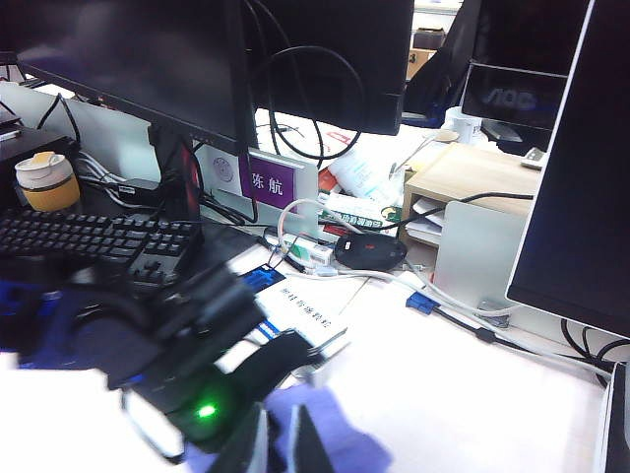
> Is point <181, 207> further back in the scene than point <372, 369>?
yes
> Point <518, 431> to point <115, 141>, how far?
It's about 33.3 inches.
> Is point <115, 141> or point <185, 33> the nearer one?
Point <185, 33> is closer to the camera.
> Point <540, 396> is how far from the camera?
Estimated at 20.4 inches.
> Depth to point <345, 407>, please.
Maybe 19.8 inches.
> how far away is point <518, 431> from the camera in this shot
Maybe 19.0 inches.
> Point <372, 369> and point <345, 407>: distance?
roughly 2.6 inches
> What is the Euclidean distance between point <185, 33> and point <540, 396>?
Just about 21.7 inches.
